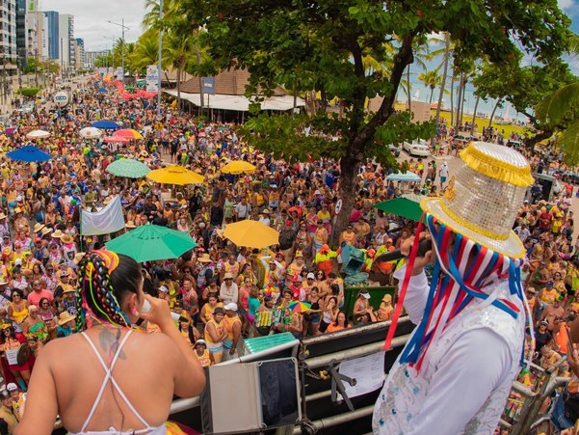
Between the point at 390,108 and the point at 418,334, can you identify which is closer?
the point at 418,334

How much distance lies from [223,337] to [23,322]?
308 cm

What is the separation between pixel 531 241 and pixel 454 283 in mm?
13222

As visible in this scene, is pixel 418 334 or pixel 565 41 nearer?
pixel 418 334

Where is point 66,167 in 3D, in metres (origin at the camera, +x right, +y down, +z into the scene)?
(-8.80, -1.97, 18.73)

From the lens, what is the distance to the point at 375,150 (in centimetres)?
1187

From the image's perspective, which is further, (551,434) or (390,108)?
(390,108)

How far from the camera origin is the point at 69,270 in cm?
960

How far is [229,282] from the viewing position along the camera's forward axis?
8923mm

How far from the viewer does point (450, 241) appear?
1.93 metres

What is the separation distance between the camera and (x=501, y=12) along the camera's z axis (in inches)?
387

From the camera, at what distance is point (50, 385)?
169 cm

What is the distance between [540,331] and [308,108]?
2812cm

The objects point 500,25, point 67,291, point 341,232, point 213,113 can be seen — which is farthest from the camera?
point 213,113

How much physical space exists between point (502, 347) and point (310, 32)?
33.2 ft

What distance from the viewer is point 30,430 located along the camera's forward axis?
1.63 m

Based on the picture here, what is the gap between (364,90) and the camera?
425 inches

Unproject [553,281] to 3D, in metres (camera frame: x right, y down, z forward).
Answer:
(5.23, 1.24, 10.95)

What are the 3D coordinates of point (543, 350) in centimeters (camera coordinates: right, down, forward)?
(341, 179, 746)

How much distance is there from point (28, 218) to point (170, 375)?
14839mm

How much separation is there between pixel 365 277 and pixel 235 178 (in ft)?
31.7

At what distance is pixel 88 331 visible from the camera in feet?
5.89

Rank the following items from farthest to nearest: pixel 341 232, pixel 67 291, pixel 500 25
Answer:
pixel 341 232, pixel 500 25, pixel 67 291
